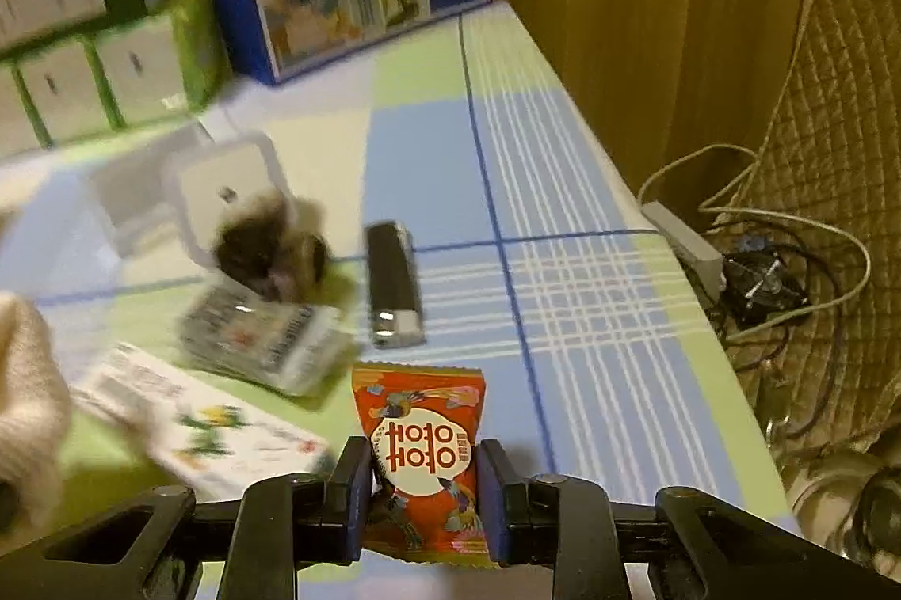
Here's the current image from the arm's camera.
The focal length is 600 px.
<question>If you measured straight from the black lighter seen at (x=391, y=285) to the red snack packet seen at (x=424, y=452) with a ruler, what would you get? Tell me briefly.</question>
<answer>Around 164 millimetres, point to point.</answer>
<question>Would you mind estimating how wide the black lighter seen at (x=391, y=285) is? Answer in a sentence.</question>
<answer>I'd say 25 millimetres.</answer>
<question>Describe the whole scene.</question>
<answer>A black gripper holds a shiny red packet with a white circle and red characters over a table with a checked cover. Behind it are a dark, slim object with a silvery end, a clear wrapped packet, a white printed packet and a fuzzy brown item, with a blue box and a green-and-white container at the far edge. To the right, cables and a small dark fan-like device lie beside a brown quilted fabric.</answer>
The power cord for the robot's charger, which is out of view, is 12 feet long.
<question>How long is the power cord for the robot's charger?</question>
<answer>12 feet</answer>
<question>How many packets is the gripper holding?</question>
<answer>The gripper is holding one packet.</answer>
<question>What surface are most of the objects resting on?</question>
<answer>A table with a checked blue, green and white cover</answer>
